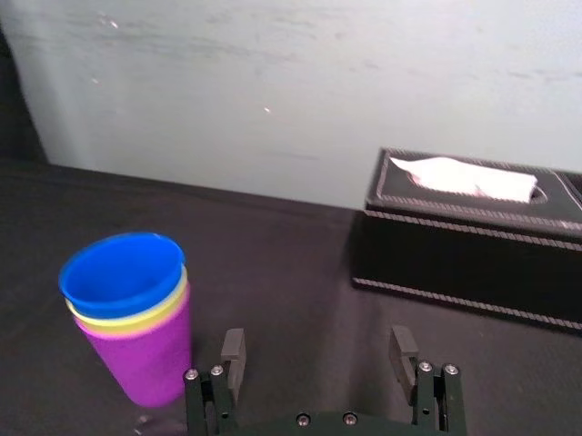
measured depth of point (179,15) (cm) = 66.0
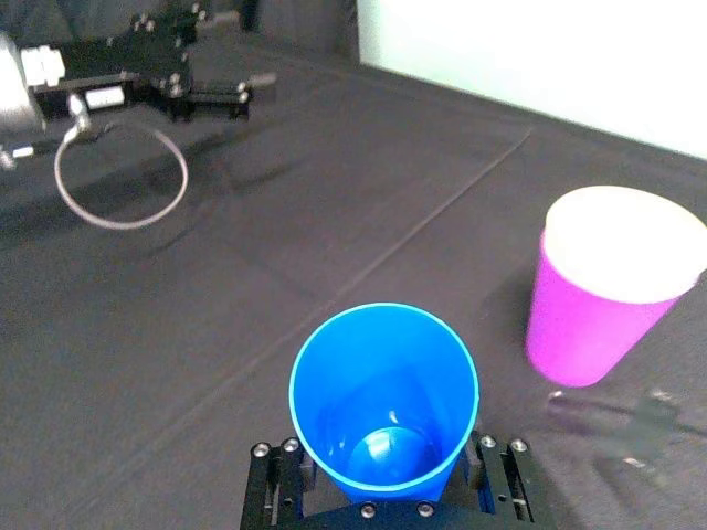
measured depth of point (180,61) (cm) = 29.1
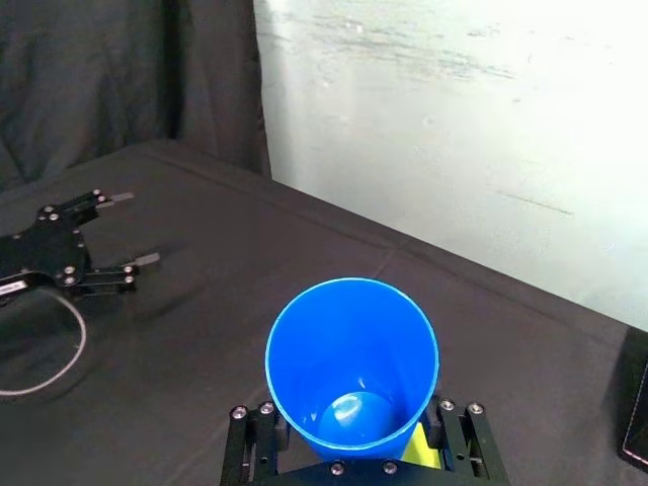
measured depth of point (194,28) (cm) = 75.9
